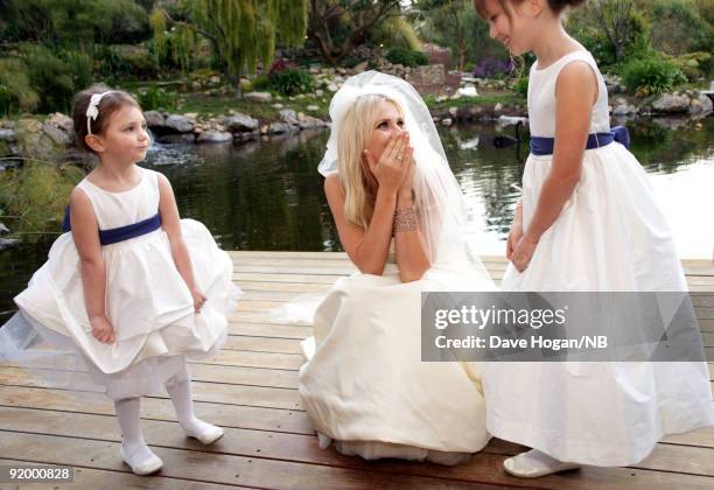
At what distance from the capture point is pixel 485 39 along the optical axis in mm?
23266

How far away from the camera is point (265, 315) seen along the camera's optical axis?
3.04 meters

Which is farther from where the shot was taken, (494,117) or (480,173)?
(494,117)

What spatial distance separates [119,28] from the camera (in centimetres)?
2084

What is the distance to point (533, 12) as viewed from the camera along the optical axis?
4.87 feet

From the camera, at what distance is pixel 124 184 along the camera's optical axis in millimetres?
1825

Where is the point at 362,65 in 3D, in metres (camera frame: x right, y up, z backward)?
(0.17, 5.76, -21.48)

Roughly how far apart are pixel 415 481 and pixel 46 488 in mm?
1001

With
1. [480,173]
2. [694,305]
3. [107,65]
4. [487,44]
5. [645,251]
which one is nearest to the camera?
[645,251]

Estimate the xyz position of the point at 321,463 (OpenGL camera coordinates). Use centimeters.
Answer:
(-10, -60, -183)

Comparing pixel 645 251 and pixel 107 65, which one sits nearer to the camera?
pixel 645 251

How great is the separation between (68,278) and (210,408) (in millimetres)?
671

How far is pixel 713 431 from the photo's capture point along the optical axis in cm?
184

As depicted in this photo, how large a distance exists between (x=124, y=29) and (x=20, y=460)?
69.8 feet

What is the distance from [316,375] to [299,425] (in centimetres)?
23

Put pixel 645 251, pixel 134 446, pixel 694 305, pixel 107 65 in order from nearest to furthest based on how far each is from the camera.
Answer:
pixel 645 251 → pixel 134 446 → pixel 694 305 → pixel 107 65

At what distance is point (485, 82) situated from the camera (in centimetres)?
2039

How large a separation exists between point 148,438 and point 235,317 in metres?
1.03

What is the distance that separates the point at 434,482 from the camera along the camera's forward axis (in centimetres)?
171

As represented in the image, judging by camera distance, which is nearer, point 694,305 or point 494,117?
point 694,305

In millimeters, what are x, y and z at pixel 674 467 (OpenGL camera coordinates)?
(813, -568, -1706)

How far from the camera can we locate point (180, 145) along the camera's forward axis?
1423 cm

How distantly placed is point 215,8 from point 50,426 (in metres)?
15.0
